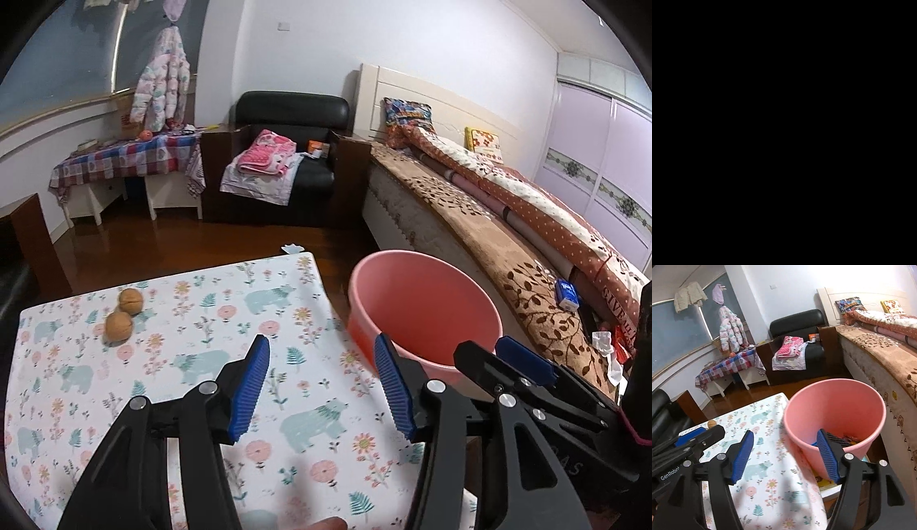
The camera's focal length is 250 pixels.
Prompt: Is it the brown leaf-patterned blanket at column 509, row 261 or the bucket at column 424, row 309 that's closer to the camera?
Response: The bucket is nearer.

Prompt: From where this photo was taken, how far away is the black leather armchair at column 293, row 134 (m)? No need to be exact.
Response: Somewhere near 1.4 m.

Prompt: Is the separation between pixel column 434, row 349 and the camera under 0.86 m?
Response: yes

Prompt: does the camera sit more than 0.7 m from pixel column 393, row 129
Response: yes

Prompt: Compare the depth of pixel column 468, row 89 and pixel column 205, row 343; which is closer to the camera?
Response: It looks like pixel column 205, row 343 is nearer.

